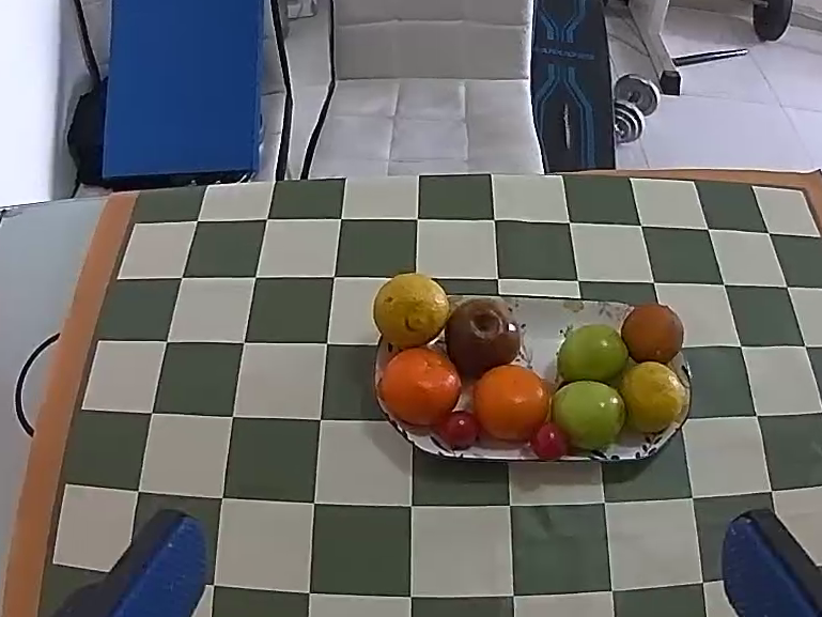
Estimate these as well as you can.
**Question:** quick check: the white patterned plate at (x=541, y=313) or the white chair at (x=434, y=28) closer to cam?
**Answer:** It's the white patterned plate.

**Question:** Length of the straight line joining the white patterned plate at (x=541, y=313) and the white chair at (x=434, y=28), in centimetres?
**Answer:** Straight line: 81.7cm.

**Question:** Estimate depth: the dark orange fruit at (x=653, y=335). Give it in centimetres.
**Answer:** Its depth is about 53.0cm.

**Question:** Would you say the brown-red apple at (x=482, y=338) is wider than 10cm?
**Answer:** nope

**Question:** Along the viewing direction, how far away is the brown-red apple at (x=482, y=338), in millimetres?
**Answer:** Roughly 524mm.

